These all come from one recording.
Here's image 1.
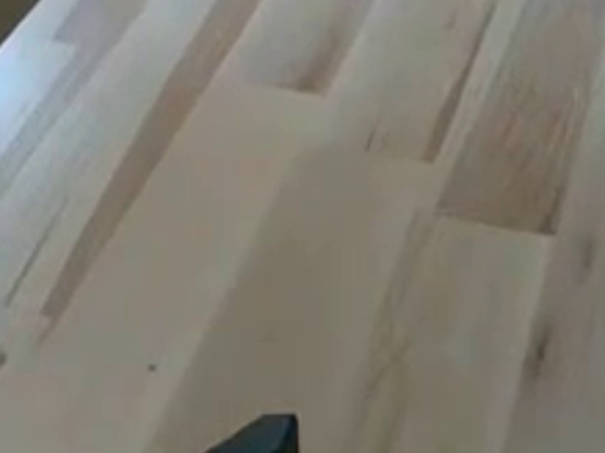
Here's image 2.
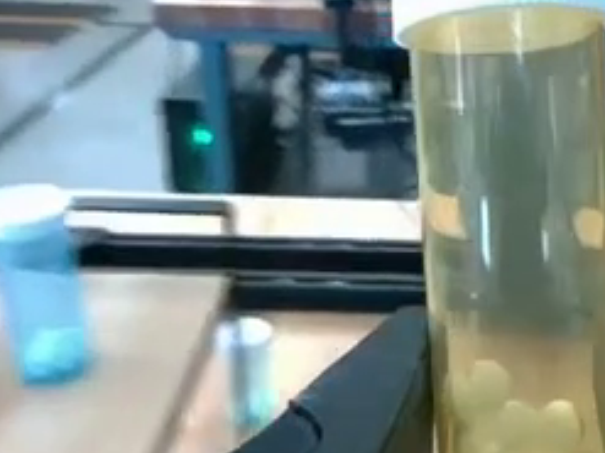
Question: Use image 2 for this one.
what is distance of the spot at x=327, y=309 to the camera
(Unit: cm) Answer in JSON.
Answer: {"result_cm": 57}

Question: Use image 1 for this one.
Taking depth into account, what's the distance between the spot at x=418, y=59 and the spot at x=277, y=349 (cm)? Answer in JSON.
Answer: {"result_cm": 13}

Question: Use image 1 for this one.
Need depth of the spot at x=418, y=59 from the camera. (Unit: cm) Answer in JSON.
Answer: {"result_cm": 33}

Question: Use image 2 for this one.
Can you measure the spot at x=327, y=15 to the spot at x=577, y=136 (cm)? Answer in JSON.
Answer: {"result_cm": 147}

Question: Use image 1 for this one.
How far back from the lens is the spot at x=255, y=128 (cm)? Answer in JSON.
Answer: {"result_cm": 31}

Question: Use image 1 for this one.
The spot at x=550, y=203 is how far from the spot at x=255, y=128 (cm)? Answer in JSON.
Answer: {"result_cm": 10}

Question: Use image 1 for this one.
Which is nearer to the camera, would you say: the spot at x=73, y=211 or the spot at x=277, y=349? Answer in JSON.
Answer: {"result": "spot at x=277, y=349"}

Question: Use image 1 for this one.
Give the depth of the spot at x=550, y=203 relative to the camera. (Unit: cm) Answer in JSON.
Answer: {"result_cm": 27}

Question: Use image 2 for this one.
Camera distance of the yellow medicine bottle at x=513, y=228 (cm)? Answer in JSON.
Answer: {"result_cm": 9}

